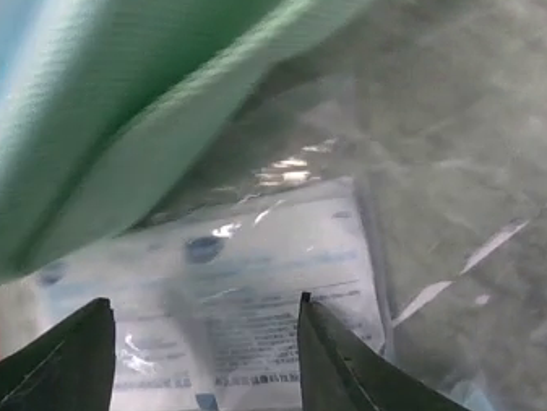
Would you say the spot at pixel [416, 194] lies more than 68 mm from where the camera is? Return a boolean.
True
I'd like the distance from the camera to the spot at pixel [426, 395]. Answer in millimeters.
~90 mm.
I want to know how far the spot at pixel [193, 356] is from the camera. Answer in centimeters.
~17.7 cm.
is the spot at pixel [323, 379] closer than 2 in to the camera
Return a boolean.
False
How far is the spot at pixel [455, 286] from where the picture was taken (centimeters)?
~15.1 cm.
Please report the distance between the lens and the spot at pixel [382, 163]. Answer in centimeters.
~15.0 cm.
